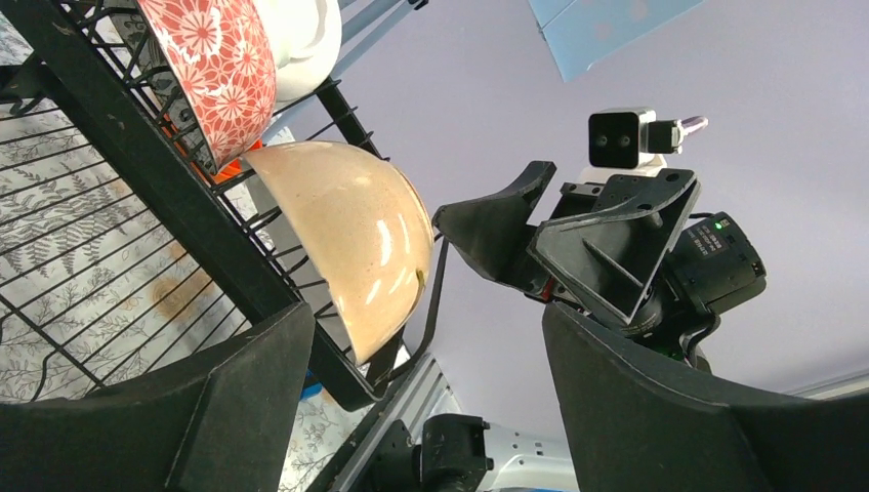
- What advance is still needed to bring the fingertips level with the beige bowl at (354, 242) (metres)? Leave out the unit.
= 0.04
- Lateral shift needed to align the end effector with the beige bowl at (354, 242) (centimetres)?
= 3 to the left
